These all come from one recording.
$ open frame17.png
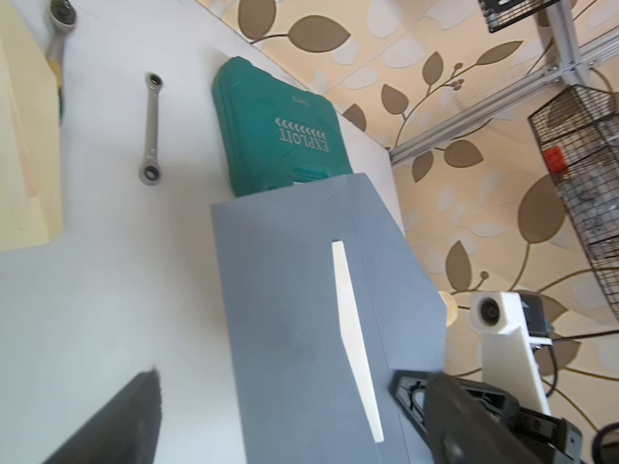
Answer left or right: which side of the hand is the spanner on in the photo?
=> Left
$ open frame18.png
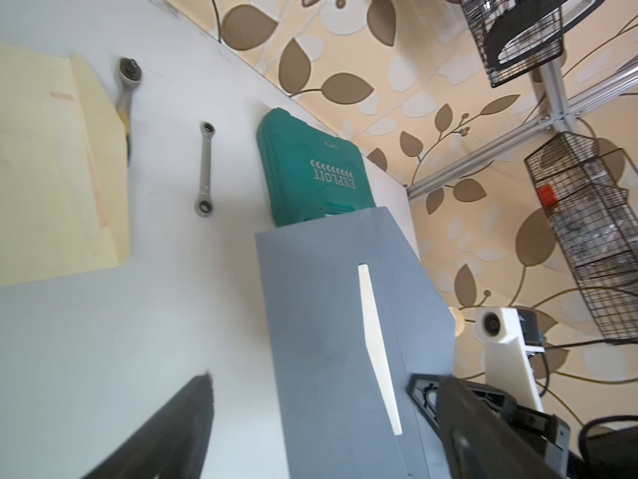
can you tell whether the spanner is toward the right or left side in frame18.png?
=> Left
